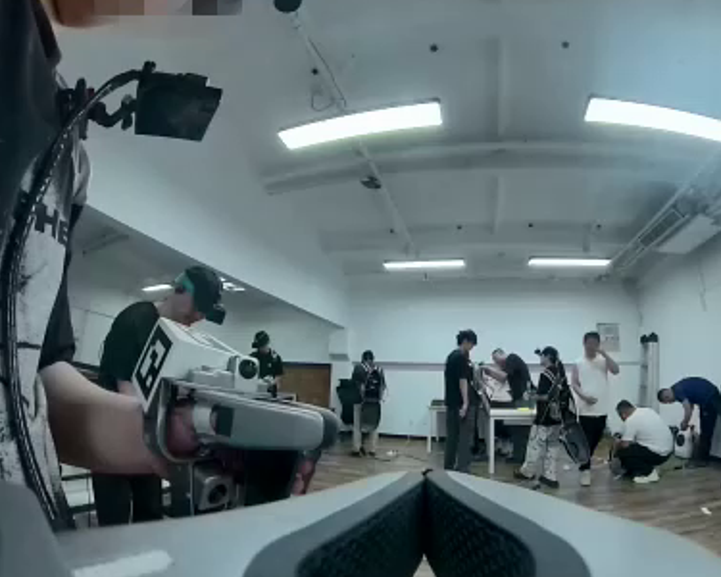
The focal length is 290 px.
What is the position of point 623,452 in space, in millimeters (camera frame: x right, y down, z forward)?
(2831, 1761, 2026)

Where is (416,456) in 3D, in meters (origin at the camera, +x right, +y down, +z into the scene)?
(0.764, 2.538, 3.880)

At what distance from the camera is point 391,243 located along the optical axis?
4.862 m

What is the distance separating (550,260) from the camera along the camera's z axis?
11.852 ft

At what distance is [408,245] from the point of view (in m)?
4.698

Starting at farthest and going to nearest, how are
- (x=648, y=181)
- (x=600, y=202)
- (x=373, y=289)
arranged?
(x=373, y=289)
(x=600, y=202)
(x=648, y=181)

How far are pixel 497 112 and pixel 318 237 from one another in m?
3.441

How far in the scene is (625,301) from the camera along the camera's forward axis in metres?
4.138

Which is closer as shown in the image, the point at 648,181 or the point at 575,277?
the point at 648,181

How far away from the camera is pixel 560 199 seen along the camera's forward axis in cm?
329.7

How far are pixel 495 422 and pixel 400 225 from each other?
3237 mm

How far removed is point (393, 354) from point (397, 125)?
445.1 centimetres

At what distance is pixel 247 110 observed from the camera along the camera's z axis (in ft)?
9.716

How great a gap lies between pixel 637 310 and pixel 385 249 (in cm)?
497.6

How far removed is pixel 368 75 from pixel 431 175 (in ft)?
4.695

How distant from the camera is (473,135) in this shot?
9.407ft

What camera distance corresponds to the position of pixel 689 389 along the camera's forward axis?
1.920 meters

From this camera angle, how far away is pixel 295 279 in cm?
451.4

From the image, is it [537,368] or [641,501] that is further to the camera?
[537,368]

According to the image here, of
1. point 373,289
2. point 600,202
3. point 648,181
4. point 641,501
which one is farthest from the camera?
point 373,289

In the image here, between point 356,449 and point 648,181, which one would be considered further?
point 356,449

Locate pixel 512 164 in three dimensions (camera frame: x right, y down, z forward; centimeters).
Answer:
(156.2, -139.5, 278.8)

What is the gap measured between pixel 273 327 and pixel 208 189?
4137 millimetres
